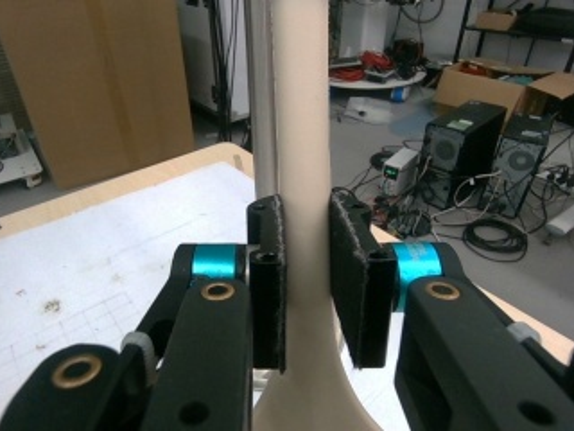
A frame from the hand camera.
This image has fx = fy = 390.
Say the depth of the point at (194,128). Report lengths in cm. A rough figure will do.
238 centimeters
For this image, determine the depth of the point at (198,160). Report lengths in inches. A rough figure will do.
29 inches
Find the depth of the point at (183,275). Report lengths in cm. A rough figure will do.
8 centimeters
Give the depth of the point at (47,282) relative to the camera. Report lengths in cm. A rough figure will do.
45 centimeters
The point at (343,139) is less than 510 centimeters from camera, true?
yes
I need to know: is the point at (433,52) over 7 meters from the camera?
no
